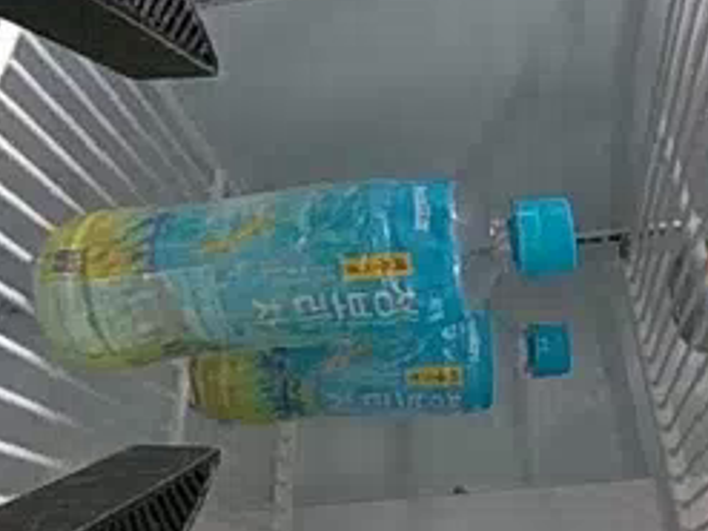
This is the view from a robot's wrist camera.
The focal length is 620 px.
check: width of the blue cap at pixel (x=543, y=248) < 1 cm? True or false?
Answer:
false
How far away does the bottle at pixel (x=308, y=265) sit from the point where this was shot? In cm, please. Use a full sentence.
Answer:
Along the camera's viewing axis, the bottle at pixel (x=308, y=265) is 22.7 cm out.
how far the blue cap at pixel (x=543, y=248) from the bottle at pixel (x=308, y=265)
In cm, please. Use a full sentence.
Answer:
The estimated distance from the bottle at pixel (x=308, y=265) to the blue cap at pixel (x=543, y=248) is 8.8 cm.
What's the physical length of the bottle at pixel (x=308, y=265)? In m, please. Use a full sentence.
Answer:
Measured along its longest side, the bottle at pixel (x=308, y=265) is about 0.207 m.
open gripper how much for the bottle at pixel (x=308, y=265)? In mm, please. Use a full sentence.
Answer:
The breadth of the bottle at pixel (x=308, y=265) is about 59 mm.
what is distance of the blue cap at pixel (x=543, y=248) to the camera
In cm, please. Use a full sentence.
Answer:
Relative to the camera, the blue cap at pixel (x=543, y=248) sits at a depth of 23.9 cm.
